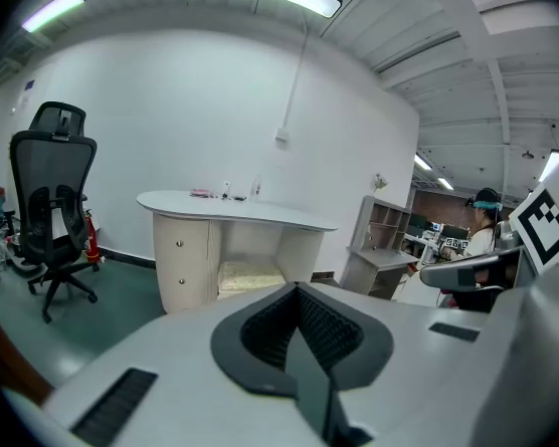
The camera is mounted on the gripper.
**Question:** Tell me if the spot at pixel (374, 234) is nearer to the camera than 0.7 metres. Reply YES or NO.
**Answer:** NO

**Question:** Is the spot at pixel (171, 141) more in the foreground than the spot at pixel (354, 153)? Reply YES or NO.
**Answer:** YES

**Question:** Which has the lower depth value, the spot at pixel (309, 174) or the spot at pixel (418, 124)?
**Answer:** The spot at pixel (309, 174)

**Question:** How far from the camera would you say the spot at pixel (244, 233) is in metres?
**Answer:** ~1.24 metres

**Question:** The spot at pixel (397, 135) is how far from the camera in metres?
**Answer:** ~1.39 metres

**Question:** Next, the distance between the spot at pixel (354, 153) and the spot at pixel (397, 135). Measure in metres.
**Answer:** ~0.86 metres

